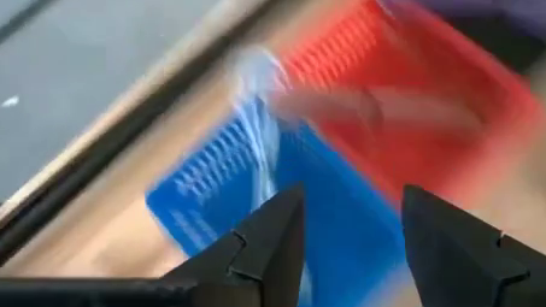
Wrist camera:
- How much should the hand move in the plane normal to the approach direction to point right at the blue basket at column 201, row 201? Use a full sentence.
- To line the gripper up with the blue basket at column 201, row 201 in its own frame, it should move 9.6 cm left and 8.2 cm down.
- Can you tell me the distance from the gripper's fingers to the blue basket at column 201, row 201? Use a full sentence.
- Distance from the claw tips to the blue basket at column 201, row 201 is estimated at 19.7 cm.
